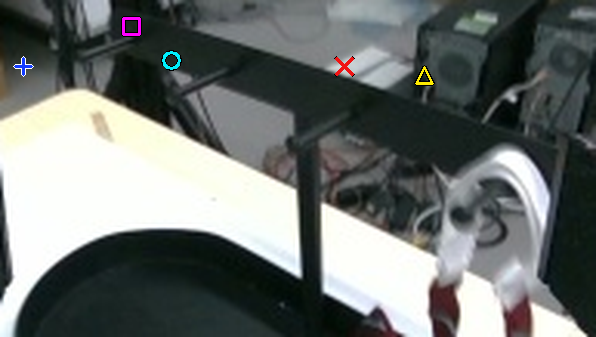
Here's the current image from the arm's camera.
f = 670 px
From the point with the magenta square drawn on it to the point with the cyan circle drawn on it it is 0.03 m.
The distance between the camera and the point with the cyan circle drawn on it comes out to 0.33 m.
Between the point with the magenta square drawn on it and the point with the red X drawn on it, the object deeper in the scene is the point with the red X drawn on it.
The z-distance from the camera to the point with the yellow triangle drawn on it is 1.63 m.
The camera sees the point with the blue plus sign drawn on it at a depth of 2.19 m.
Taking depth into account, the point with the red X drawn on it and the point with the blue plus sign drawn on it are 1.12 m apart.
